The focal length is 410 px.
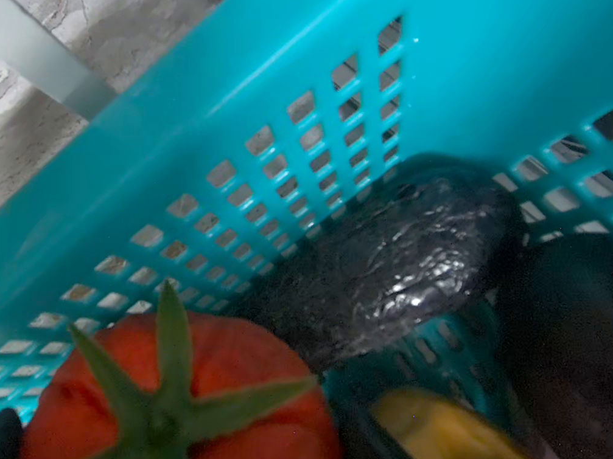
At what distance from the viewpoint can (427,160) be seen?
0.15m

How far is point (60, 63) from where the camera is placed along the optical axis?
8.6 cm

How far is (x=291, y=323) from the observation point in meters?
0.14

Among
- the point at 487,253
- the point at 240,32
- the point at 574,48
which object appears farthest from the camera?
the point at 487,253

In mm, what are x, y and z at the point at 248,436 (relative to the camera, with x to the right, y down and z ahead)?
(-11, 36, 78)

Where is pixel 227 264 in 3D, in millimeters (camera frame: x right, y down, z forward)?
(-24, 10, 122)

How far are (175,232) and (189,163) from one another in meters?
0.02

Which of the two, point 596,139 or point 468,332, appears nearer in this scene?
point 596,139

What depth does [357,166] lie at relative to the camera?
13.0 cm

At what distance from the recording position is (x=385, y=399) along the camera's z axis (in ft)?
0.44

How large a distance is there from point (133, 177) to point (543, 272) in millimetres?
99

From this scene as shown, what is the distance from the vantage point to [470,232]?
0.13 meters

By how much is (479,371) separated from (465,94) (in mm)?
89

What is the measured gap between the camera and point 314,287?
13.6cm

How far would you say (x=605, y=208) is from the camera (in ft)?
0.42

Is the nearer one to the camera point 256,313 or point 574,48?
point 574,48

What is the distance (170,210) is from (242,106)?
3.1cm
